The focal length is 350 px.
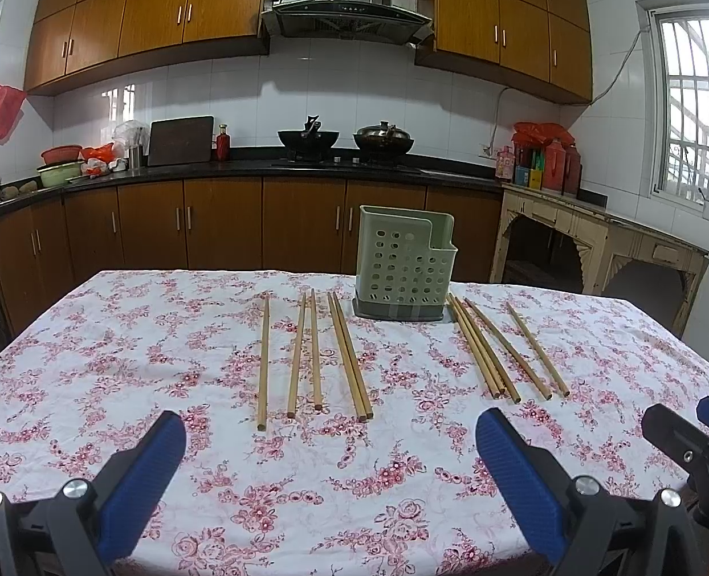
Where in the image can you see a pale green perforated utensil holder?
[406,262]

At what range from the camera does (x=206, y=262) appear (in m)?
1.602

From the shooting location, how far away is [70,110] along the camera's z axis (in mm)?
1614

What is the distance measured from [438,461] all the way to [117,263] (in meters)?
1.843

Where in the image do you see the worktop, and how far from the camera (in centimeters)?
[49,379], 26.5 centimeters

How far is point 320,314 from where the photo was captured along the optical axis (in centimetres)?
47.5

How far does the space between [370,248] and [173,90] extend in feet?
6.875

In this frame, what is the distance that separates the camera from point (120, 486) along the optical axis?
0.060 m

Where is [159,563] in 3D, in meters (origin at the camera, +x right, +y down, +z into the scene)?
(-0.117, 0.166, 0.137)

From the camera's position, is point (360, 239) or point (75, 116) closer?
point (360, 239)

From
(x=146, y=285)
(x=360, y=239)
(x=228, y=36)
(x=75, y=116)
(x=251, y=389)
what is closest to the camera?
(x=251, y=389)

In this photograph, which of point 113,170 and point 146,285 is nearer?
point 146,285

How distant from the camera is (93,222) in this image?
142.2cm

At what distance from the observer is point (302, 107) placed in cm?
188.5

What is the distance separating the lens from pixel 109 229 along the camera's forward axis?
1454 millimetres

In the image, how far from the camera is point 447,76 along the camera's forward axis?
188.6 cm

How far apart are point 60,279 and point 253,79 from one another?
1.590 m

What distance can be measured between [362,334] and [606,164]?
2.110 m

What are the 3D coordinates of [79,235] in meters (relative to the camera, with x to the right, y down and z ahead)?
(-1.453, -0.318, 1.431)
